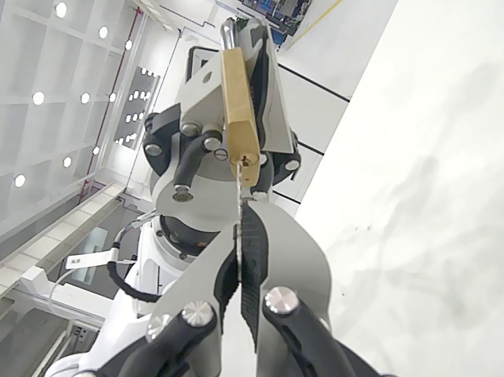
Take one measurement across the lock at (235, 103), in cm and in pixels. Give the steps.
True size ≈ 5.3 cm
Edges: (226, 47), (249, 187)
Apparent size = √((249 − 226)² + (187 − 47)²) = 142 px
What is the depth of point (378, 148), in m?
0.369
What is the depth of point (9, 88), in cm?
417.3
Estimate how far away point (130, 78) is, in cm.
636.8
